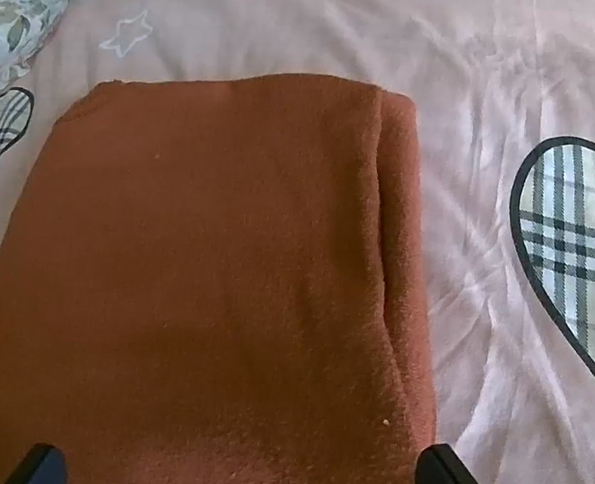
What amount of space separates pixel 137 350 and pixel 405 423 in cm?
11.6

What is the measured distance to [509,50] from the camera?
0.277 metres

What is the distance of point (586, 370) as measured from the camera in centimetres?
18.1

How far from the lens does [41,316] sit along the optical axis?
0.208 metres

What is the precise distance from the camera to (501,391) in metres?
0.183

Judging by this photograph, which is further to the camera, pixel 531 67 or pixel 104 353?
pixel 531 67

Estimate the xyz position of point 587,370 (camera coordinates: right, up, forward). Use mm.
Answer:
(138, -52, 181)

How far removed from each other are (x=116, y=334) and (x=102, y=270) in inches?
1.61

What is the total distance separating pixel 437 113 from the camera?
0.877ft

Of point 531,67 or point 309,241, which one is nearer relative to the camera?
point 309,241

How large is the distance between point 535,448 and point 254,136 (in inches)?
8.12

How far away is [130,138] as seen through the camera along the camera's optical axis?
28.3cm

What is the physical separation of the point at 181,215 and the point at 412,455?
16.0cm

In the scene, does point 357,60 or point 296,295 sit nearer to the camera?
point 296,295

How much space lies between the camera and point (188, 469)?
0.153 metres

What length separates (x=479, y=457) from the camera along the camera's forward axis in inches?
6.62

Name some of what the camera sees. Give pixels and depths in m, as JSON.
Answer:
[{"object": "pink bedcover", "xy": [509, 72], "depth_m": 0.270}]

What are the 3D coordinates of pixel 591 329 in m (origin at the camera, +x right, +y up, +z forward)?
(0.145, -0.035, 0.192)
